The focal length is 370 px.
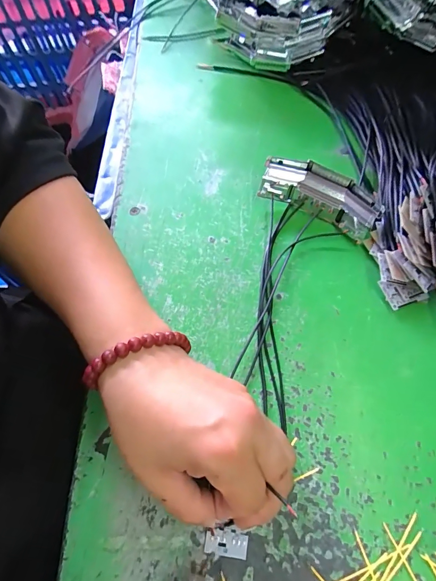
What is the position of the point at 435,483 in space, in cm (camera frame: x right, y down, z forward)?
(13.3, 11.8, 21.5)

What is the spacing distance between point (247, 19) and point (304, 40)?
0.062 meters

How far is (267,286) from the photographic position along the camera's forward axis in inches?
11.23

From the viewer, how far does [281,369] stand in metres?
0.257

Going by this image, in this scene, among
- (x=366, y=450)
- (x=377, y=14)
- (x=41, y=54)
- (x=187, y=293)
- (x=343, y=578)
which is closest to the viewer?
(x=343, y=578)

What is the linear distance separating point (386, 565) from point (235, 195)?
0.949 ft

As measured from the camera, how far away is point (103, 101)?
852mm

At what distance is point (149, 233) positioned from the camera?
0.325m

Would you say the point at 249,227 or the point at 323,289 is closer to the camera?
the point at 323,289

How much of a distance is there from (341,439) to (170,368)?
0.123m

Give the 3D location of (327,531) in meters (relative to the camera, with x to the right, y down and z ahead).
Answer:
(0.065, 0.143, 0.207)

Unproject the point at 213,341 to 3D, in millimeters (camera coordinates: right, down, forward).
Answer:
(-3, 39, 270)

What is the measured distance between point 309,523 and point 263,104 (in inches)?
15.34

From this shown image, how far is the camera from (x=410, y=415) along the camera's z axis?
0.773ft

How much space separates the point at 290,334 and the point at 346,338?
0.041m

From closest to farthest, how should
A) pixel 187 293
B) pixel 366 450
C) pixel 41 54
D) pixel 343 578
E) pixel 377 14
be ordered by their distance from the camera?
pixel 343 578
pixel 366 450
pixel 187 293
pixel 377 14
pixel 41 54

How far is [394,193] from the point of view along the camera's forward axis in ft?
0.990

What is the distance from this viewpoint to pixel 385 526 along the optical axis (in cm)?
20.5

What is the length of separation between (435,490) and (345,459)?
54 mm

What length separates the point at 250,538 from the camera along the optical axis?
0.208 metres

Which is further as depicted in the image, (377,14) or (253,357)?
(377,14)

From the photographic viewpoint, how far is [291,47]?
1.286 feet

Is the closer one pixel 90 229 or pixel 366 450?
pixel 366 450
